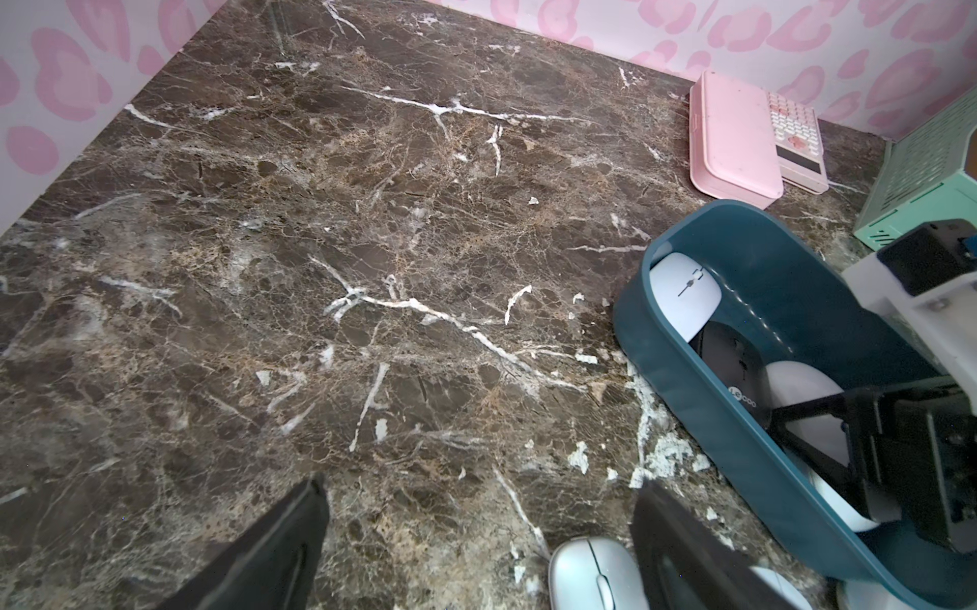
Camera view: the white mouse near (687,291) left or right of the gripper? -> Right
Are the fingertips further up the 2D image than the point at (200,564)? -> Yes
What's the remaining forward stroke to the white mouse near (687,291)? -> Approximately 18.9 cm
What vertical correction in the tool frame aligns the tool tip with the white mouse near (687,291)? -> Down: 2.8 cm
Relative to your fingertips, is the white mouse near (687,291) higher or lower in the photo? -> Higher
